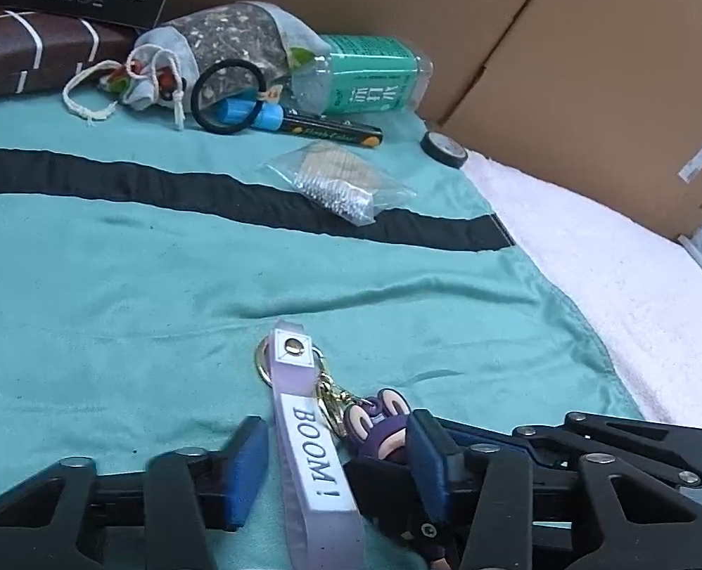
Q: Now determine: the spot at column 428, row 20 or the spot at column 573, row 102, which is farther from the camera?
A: It's the spot at column 573, row 102.
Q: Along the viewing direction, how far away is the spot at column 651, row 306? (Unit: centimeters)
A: Maybe 49.7 centimeters.
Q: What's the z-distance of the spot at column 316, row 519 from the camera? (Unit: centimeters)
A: I'd say 13.8 centimeters.
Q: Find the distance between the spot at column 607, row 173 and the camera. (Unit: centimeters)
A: 71.0 centimeters or so.
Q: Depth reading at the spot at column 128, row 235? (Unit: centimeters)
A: Maybe 20.3 centimeters.
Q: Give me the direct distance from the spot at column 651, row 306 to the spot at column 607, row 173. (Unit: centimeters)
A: roughly 29.2 centimeters
